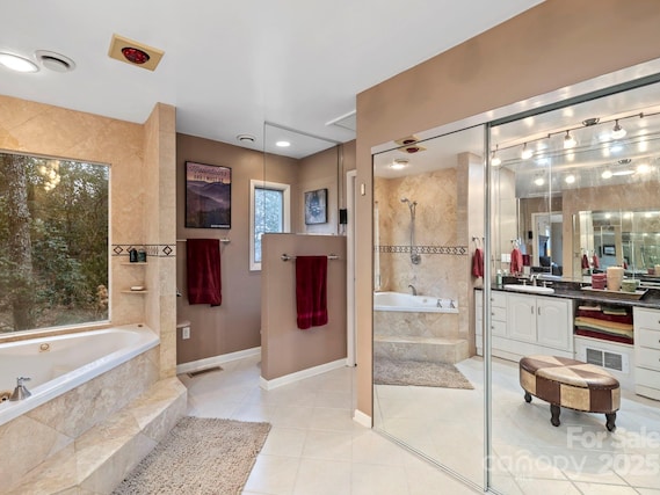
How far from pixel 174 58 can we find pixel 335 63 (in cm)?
104

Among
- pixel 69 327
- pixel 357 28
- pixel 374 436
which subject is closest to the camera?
pixel 357 28

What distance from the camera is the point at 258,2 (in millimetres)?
1540

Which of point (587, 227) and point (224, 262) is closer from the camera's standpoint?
point (587, 227)

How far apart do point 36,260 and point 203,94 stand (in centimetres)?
201

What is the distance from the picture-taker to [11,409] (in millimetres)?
1451

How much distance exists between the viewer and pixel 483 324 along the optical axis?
79.3 inches

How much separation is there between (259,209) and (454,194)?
2.02 m

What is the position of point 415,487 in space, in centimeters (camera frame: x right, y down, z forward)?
(48, 135, 180)

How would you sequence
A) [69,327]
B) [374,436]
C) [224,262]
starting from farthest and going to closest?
[224,262] > [69,327] > [374,436]

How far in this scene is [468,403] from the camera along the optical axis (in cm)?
225

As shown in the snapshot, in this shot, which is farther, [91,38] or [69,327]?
[69,327]

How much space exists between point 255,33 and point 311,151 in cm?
209

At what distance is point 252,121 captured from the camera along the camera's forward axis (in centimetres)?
304

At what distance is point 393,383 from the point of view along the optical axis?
2.62 metres

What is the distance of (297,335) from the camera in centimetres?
321

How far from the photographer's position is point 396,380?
2647 millimetres

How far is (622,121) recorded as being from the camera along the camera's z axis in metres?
1.63

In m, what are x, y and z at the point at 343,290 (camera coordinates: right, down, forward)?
(0.15, 0.49, 3.58)

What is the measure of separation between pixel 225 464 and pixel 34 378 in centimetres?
176

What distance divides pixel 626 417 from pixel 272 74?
9.61ft

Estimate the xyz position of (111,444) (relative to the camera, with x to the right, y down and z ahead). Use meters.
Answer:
(-1.27, 1.14, 1.77)

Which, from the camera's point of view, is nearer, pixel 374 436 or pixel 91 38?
pixel 91 38
